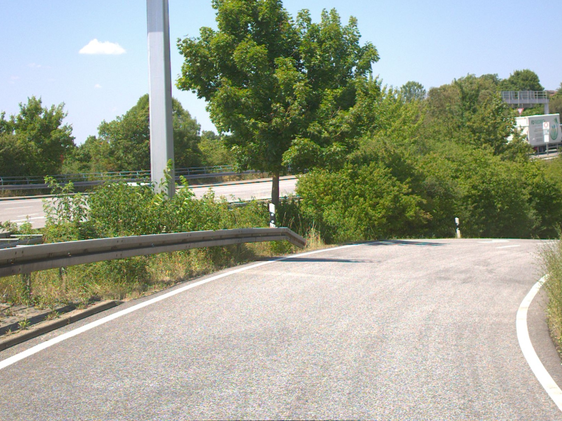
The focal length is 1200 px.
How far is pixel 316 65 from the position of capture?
34.1 meters

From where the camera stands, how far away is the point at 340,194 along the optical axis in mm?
42913

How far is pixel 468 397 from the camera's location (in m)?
9.04

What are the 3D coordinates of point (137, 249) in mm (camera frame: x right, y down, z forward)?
(-2097, 570, 17532)

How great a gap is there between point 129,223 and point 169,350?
996 cm

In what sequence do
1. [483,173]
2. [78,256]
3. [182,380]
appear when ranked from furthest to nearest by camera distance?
[483,173] > [78,256] > [182,380]

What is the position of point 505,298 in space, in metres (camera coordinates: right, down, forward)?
(3.36, 1.30, 17.98)

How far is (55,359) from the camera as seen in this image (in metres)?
10.4

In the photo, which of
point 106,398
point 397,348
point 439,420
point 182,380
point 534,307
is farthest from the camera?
point 534,307

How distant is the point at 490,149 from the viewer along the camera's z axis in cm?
5402

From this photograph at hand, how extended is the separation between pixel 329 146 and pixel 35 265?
790 inches

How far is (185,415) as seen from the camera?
8.19 meters

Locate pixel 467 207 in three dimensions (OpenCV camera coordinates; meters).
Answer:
(7.80, -0.12, 50.31)

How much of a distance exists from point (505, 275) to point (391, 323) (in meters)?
9.64

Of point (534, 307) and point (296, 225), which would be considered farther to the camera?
point (296, 225)

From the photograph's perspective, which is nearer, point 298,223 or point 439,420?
point 439,420

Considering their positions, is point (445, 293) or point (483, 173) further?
point (483, 173)

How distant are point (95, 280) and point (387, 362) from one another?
5881mm

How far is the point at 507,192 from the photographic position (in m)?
53.7

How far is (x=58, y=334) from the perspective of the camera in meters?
12.2

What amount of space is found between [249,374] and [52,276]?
6.26 meters

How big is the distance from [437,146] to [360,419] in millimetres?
46931

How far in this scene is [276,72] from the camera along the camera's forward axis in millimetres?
33087
